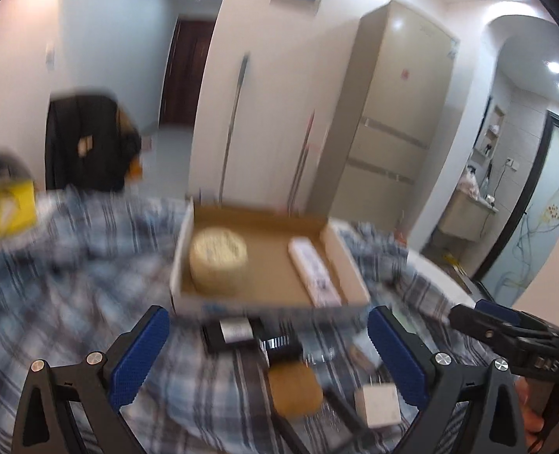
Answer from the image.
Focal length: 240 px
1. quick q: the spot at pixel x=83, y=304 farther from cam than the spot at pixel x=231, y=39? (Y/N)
N
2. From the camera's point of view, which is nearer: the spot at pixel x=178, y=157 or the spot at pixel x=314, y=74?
the spot at pixel x=314, y=74
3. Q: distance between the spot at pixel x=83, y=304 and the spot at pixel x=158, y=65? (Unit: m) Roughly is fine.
4.2 m
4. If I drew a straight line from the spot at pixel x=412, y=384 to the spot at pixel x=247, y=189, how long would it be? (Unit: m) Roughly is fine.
1.8 m
